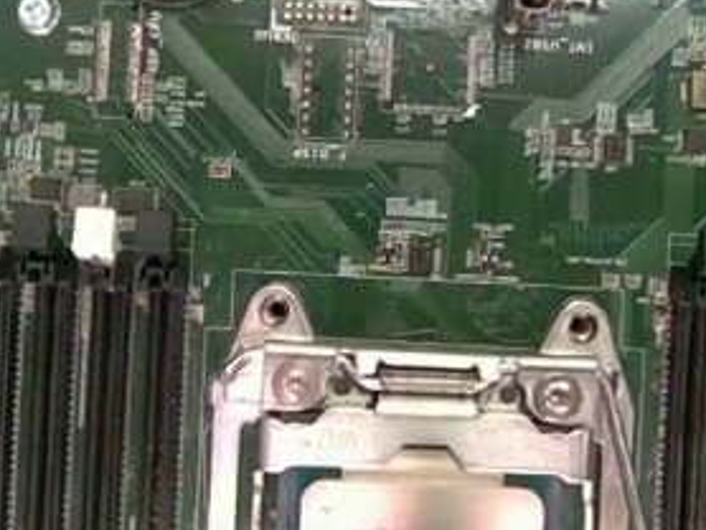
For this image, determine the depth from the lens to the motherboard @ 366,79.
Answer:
It's roughly 18.7 centimetres from the lens.
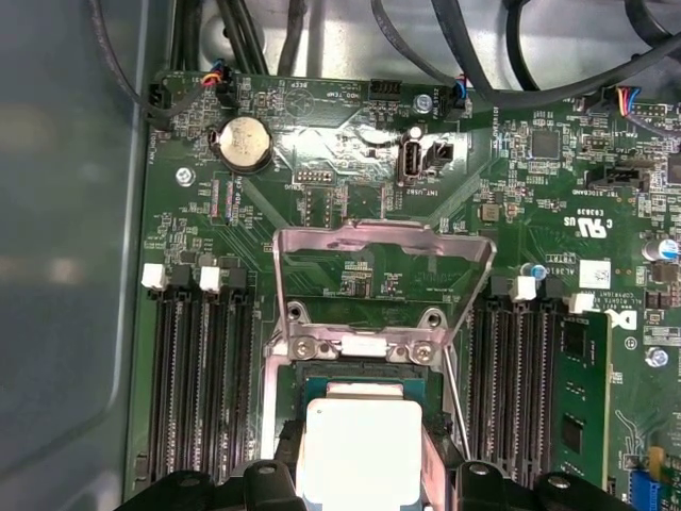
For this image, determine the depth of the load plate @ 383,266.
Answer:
It's roughly 17.1 centimetres from the lens.
